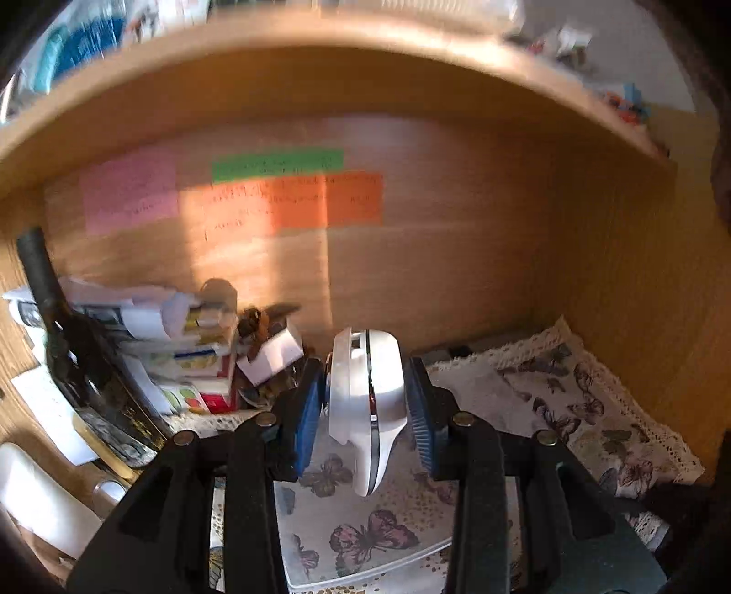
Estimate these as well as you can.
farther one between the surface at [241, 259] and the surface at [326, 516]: the surface at [241, 259]
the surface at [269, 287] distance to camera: 33 centimetres
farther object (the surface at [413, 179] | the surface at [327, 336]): the surface at [327, 336]
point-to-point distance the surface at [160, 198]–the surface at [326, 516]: 37 centimetres
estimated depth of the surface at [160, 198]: 24 centimetres
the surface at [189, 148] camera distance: 22 centimetres
